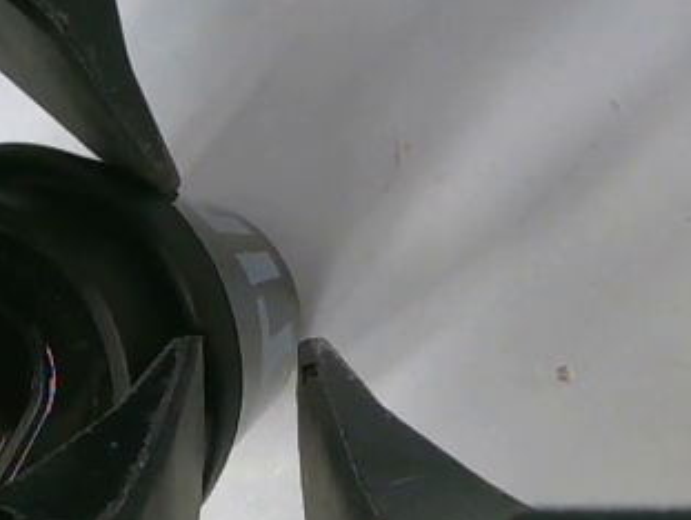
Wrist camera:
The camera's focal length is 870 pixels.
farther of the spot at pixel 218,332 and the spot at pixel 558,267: The spot at pixel 558,267
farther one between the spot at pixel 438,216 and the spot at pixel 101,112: The spot at pixel 438,216
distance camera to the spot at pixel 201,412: 5.1 in
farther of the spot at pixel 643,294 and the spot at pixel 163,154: The spot at pixel 643,294
